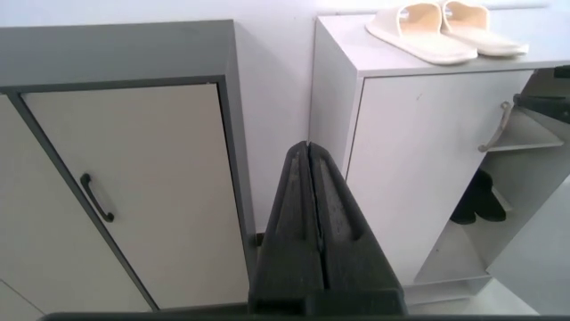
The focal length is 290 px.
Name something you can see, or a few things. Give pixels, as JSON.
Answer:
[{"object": "shelf", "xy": [526, 139]}]

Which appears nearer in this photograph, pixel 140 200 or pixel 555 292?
pixel 140 200

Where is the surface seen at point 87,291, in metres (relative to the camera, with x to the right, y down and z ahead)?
(-0.336, 0.215, 0.493)

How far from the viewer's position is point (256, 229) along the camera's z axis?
2.506 ft

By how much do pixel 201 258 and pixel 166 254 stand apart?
5.4 cm

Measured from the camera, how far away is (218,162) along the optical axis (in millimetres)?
363

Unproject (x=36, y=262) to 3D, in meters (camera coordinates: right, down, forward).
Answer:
(-0.376, 0.148, 0.437)

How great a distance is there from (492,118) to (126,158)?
449 mm

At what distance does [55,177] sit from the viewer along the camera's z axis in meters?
0.353

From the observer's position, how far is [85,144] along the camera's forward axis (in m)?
0.326

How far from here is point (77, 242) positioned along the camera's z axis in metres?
0.420

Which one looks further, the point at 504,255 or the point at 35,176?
the point at 504,255

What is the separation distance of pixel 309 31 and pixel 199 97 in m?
0.253

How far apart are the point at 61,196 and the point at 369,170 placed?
39.8 cm

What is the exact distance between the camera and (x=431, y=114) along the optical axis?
0.342 metres

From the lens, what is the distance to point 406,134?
35.4cm

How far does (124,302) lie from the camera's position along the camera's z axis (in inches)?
20.63
